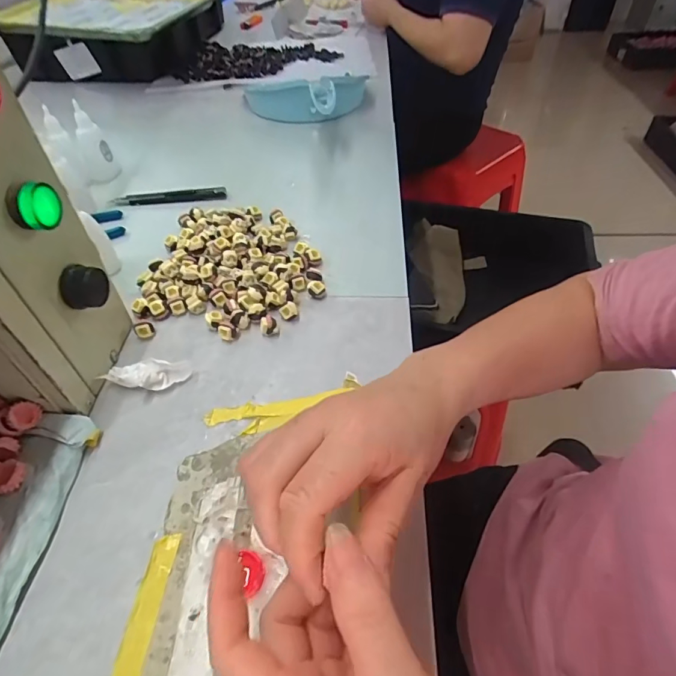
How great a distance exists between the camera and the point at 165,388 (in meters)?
0.349

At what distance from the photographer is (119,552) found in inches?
10.69

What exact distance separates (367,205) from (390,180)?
49 millimetres

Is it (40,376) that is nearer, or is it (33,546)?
(33,546)

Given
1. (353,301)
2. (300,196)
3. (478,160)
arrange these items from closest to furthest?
(353,301)
(300,196)
(478,160)

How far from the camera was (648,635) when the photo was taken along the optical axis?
220mm

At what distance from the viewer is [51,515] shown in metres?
0.277

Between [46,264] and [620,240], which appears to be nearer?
[46,264]

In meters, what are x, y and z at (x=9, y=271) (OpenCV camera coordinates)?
(-0.193, -0.039, 0.261)

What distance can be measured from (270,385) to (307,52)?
770 millimetres

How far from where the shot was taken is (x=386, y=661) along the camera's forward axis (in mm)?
157

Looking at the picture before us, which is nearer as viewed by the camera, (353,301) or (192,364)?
(192,364)

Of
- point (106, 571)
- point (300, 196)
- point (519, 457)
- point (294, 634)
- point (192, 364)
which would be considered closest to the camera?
point (294, 634)

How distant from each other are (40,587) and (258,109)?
0.674 meters

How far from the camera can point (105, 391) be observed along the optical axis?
0.353 metres

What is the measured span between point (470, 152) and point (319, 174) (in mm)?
608

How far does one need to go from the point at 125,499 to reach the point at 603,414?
0.491m

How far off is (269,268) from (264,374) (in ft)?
0.392

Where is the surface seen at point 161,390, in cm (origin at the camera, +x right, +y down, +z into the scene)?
(-13.9, 4.1, 34.9)

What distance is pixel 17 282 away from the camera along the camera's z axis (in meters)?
0.266

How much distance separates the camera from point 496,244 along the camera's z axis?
892 mm

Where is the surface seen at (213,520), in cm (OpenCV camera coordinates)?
(-7.8, 11.4, 27.6)

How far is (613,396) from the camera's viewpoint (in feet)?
1.633
